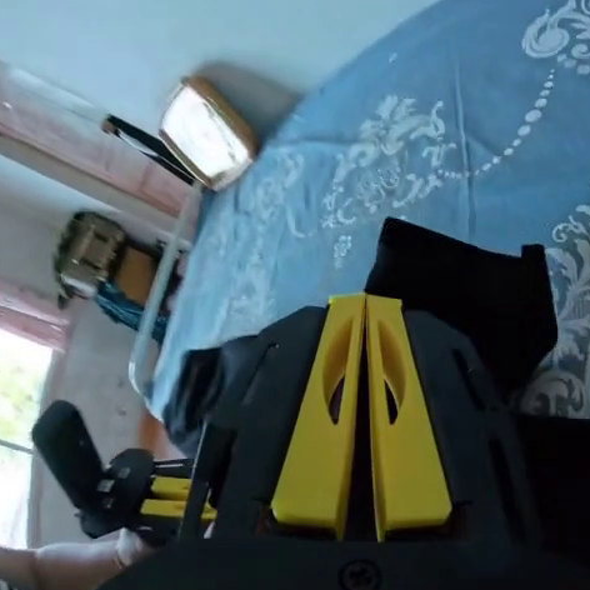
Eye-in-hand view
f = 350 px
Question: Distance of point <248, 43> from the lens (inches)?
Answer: 33.6

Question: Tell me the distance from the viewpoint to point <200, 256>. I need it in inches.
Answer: 48.8

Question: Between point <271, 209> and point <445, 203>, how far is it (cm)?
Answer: 52.6

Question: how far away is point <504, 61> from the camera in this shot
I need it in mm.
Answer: 372

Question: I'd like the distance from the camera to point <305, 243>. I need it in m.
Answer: 0.633

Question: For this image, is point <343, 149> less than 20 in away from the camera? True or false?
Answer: false

